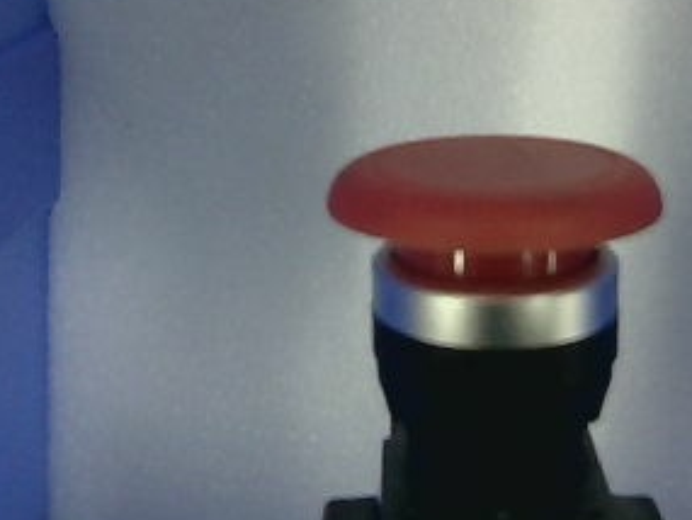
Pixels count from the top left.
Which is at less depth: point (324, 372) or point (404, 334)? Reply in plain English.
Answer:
Looks like point (404, 334).
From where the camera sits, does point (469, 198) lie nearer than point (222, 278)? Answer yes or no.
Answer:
yes
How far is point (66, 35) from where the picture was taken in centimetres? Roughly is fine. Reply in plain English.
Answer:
Depth: 21 cm.
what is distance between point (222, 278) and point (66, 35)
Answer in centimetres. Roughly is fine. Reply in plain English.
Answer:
I get 6 cm.
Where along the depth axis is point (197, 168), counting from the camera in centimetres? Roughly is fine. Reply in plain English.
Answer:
Somewhere near 22 cm.
